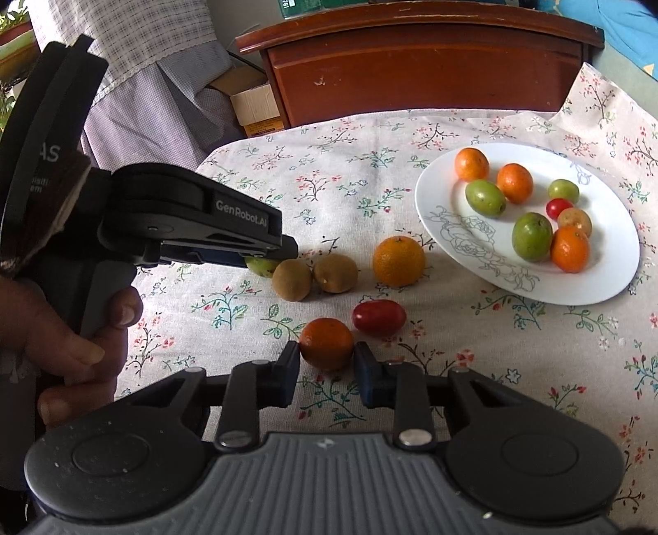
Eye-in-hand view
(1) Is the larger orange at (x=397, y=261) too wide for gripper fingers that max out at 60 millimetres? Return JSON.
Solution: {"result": false}
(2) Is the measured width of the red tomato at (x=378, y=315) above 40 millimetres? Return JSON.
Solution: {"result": false}
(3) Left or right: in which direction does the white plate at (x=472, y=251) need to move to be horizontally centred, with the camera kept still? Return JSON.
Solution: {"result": "left"}
